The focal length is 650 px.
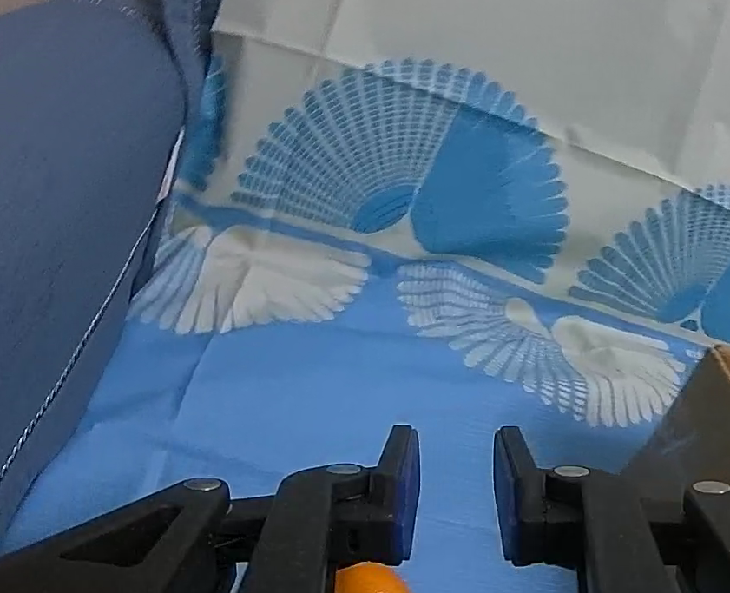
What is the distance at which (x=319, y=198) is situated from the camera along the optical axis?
517 millimetres

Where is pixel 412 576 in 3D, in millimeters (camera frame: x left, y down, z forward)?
(-21, 145, 312)

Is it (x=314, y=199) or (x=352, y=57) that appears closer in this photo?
(x=352, y=57)

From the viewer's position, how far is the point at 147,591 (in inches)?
2.65

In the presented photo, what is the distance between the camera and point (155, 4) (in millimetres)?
498

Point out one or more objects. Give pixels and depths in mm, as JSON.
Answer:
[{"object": "orange", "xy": [375, 591], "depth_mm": 271}, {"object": "blue fan-patterned cloth", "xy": [305, 400], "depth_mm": 396}]

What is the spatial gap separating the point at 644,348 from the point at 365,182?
0.28 meters

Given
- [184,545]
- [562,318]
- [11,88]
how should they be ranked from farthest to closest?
[562,318] > [11,88] > [184,545]

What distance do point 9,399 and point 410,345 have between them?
0.29 metres

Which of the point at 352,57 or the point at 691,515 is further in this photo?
the point at 352,57

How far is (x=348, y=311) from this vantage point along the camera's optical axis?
0.50 meters

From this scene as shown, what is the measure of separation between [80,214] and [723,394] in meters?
0.35

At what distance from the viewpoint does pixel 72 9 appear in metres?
0.42

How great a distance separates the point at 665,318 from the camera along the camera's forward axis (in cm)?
56.8

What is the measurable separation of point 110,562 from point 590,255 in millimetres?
514

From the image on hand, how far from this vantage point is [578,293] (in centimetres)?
55.2

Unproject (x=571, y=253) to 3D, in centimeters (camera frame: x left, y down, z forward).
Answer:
(-17.6, -3.7, 53.4)

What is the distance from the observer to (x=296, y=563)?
0.08m
